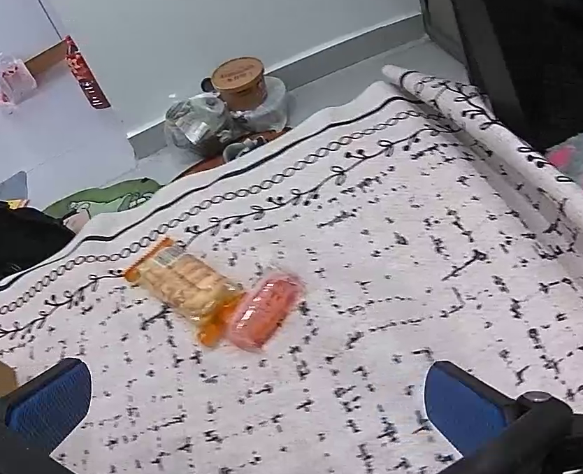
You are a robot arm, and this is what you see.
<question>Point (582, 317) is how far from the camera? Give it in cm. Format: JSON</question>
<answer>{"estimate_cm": 25.3}</answer>
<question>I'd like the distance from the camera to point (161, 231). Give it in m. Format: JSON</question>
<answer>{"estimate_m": 0.421}</answer>
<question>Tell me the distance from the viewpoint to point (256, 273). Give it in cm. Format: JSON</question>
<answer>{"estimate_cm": 35.5}</answer>
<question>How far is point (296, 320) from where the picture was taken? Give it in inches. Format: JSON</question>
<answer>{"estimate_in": 12.7}</answer>
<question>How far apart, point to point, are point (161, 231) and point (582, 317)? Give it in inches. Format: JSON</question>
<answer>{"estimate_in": 12.6}</answer>
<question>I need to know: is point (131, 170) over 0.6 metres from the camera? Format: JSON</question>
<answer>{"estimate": true}</answer>
